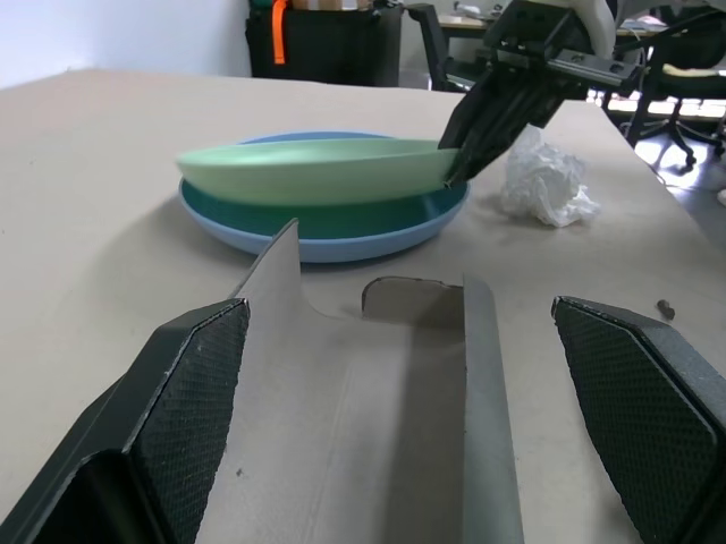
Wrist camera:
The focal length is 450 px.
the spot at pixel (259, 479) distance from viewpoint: 15 centimeters
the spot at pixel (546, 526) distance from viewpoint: 13 centimeters
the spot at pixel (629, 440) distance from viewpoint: 7 centimeters
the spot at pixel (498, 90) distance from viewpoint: 26 centimeters
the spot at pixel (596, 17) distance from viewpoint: 23 centimeters
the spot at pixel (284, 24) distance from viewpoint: 113 centimeters
